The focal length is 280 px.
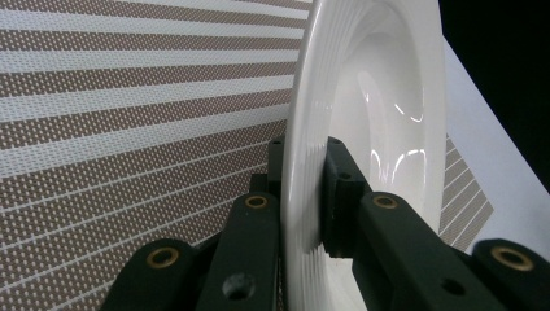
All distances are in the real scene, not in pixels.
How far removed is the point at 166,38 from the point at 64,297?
0.455ft

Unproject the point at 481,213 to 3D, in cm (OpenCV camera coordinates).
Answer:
(21.2, 5.9, 28.6)

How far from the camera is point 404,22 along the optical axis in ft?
0.528

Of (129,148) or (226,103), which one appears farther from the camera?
(226,103)

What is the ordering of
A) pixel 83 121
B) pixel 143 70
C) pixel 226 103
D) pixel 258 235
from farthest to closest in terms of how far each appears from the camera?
pixel 226 103 > pixel 143 70 > pixel 83 121 > pixel 258 235

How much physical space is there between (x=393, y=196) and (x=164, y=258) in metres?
0.060

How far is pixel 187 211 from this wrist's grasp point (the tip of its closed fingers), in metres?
0.060

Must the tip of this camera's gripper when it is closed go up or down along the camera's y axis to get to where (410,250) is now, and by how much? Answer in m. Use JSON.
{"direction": "down", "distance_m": 0.017}

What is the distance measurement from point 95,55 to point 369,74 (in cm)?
15.1

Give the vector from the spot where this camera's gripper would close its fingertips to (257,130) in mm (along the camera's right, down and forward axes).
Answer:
(-21, -18, 63)

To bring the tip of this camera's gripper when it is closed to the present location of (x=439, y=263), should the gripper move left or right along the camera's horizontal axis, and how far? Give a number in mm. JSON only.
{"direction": "right", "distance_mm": 21}

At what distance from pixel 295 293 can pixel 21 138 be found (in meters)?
0.120

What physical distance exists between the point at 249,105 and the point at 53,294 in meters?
0.130

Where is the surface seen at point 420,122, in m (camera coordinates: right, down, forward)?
(0.101, -0.023, 0.195)

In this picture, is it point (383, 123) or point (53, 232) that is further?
point (383, 123)

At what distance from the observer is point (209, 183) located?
5.66 inches

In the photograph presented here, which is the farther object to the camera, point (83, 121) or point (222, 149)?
point (222, 149)

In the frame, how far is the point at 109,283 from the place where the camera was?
0.107m

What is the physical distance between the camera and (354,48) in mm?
153

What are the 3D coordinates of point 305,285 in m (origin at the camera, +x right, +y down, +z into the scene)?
(0.009, 0.037, 0.079)

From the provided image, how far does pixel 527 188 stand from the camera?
14.76 inches

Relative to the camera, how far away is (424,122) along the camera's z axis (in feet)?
0.641

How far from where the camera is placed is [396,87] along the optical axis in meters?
0.182

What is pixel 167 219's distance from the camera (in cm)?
12.7

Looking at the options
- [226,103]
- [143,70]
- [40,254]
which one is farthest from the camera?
[226,103]

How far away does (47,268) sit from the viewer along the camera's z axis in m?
0.099

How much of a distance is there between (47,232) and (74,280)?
0.020 m
